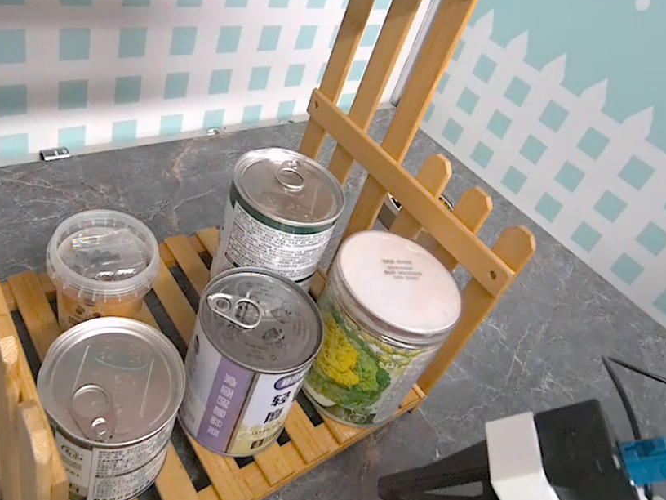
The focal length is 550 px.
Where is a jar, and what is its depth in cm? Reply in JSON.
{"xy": [391, 300], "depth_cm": 33.2}
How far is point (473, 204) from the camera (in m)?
0.355
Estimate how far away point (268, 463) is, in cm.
34.6
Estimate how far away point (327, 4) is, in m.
0.692
